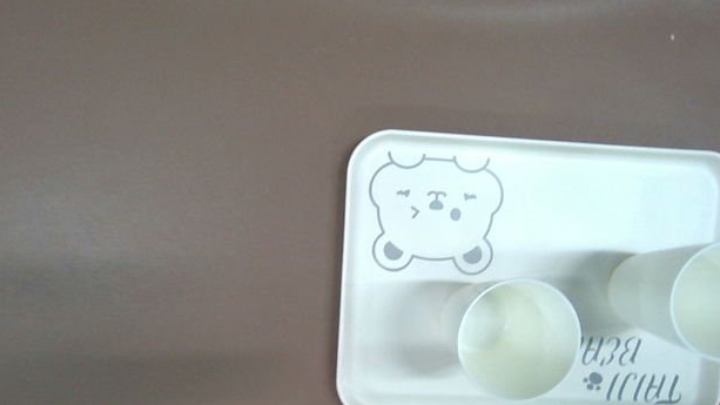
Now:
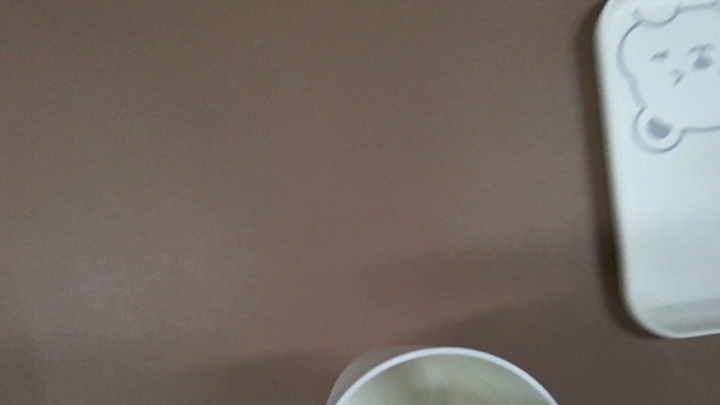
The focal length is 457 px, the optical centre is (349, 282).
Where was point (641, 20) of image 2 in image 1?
[392, 162]
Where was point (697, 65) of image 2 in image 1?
[431, 206]
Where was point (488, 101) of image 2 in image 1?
[258, 203]
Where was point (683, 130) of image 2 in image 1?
[411, 257]
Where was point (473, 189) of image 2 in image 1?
[235, 272]
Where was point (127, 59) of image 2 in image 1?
out of view
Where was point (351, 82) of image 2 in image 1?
[148, 167]
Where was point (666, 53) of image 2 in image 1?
[408, 192]
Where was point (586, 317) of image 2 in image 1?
[309, 390]
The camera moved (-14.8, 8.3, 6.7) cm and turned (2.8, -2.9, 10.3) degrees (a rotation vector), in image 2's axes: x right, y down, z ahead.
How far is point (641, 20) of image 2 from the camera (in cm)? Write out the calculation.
In image 1: (392, 162)
Lens distortion: small
With the camera's turn undone = (392, 162) rotated by (-2.8, 2.9, -10.3) degrees = (395, 177)
Shift in x = 395 - 641 = -246 px
Pixels from centre = 395 - 349 = 46 px
Depth = (focal length × move right - pixels from centre × move ahead) / shift = (457 × (-14.8) - 46 × 6.7) / (-246) = (-6763.6 - 308.2) / (-246) = -7071.8 / (-246) = 28.7 cm
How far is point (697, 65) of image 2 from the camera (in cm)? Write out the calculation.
In image 1: (431, 206)
Lens distortion: small
With the camera's turn undone = (431, 206) rotated by (-2.8, 2.9, -10.3) degrees = (441, 213)
Shift in x = 441 - 697 = -256 px
Pixels from centre = 441 - 349 = 92 px
Depth = (focal length × move right - pixels from centre × move ahead) / shift = (457 × (-14.8) - 92 × 6.7) / (-256) = (-6763.6 - 616.4) / (-256) = -7380 / (-256) = 28.8 cm
